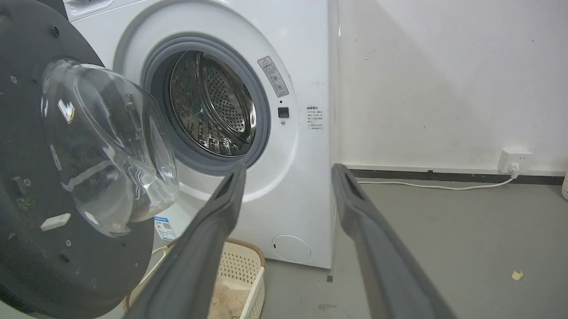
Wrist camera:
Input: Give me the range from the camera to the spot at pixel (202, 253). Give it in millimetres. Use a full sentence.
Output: The spot at pixel (202, 253) has a depth from the camera of 70mm.
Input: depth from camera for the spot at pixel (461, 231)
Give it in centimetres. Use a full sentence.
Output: The range from the camera to the spot at pixel (461, 231) is 70.7cm.
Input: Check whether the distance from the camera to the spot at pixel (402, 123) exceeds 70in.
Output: no
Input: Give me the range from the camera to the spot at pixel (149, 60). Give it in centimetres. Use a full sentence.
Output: The distance from the camera to the spot at pixel (149, 60) is 49.6cm.
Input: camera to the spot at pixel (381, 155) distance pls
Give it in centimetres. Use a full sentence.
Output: The spot at pixel (381, 155) lies at roughly 97.6cm from the camera.
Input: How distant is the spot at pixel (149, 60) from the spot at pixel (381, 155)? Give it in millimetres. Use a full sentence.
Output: The real-world distance between the spot at pixel (381, 155) and the spot at pixel (149, 60) is approximately 914mm.
